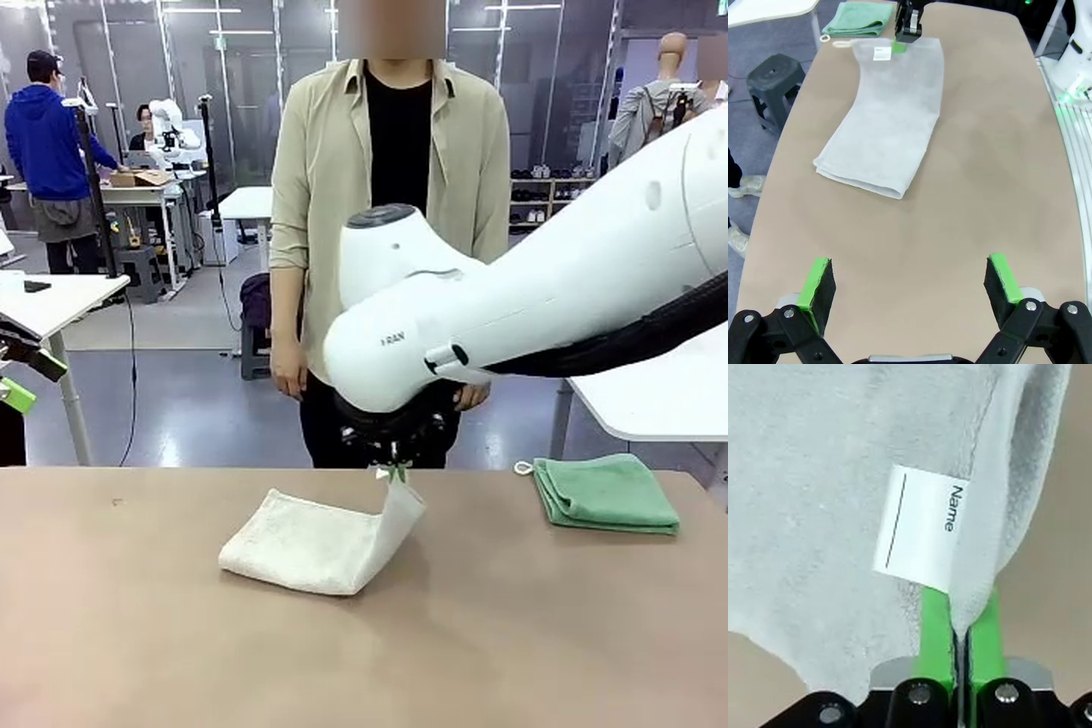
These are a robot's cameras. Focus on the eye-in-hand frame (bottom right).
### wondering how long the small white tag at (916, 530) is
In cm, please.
roughly 2.8 centimetres

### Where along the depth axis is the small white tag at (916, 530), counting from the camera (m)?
roughly 0.140 metres

